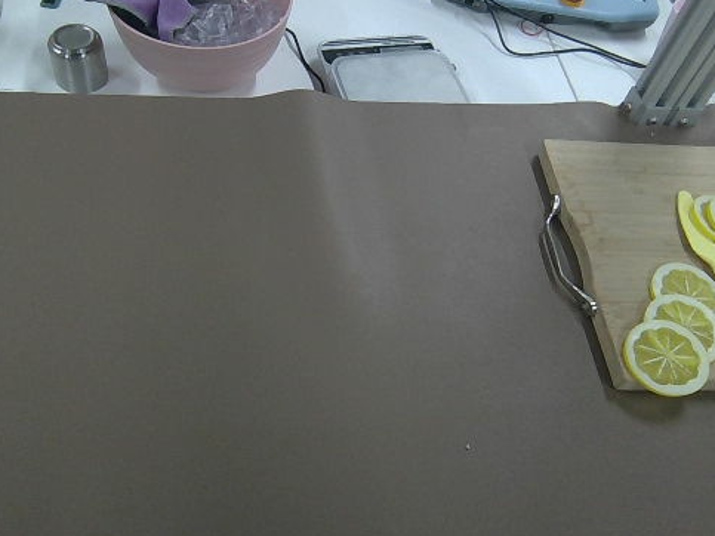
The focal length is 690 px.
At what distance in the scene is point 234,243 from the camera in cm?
52.9

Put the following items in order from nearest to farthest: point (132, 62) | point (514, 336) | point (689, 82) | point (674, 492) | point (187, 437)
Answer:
1. point (187, 437)
2. point (674, 492)
3. point (514, 336)
4. point (689, 82)
5. point (132, 62)

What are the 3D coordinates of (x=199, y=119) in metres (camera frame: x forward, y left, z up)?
(0.601, 0.139, 0.131)

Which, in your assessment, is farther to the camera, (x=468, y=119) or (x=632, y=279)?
(x=468, y=119)

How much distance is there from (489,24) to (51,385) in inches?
28.94

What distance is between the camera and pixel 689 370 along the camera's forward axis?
49.2 centimetres

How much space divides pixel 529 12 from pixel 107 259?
26.73 inches

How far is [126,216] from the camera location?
0.529 m

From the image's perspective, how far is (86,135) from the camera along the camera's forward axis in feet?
1.876

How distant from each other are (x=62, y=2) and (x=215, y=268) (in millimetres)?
521

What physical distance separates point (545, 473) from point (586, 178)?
267 mm

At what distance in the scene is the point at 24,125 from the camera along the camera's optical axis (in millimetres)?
568

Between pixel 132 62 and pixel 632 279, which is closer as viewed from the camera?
pixel 632 279

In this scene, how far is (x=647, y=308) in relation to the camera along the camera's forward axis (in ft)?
1.701

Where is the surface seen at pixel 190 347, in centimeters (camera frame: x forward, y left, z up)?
(47.2, 11.6, -5.5)

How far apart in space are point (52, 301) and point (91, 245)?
0.054 meters

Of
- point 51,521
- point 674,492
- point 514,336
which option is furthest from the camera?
point 514,336

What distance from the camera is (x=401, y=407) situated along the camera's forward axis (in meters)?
0.469

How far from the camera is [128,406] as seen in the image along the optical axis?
1.444ft

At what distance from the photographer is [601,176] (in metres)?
0.606

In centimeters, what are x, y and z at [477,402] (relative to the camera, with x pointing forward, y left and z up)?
(48.0, -8.3, -9.3)

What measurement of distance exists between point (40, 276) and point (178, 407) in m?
0.147

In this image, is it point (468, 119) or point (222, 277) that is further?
point (468, 119)
